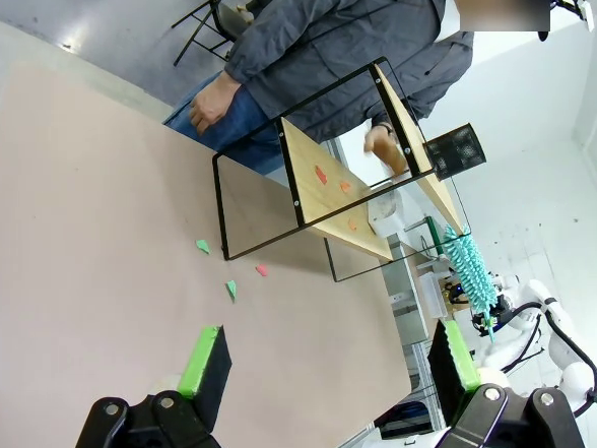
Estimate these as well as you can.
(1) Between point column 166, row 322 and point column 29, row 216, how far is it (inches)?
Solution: 8.6 in
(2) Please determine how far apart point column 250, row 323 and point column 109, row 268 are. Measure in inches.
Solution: 10.4 in
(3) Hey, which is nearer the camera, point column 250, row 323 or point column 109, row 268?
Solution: point column 109, row 268
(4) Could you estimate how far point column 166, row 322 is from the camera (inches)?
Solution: 17.6 in
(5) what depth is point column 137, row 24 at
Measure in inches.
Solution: 87.4 in
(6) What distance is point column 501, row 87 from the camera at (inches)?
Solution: 90.9 in
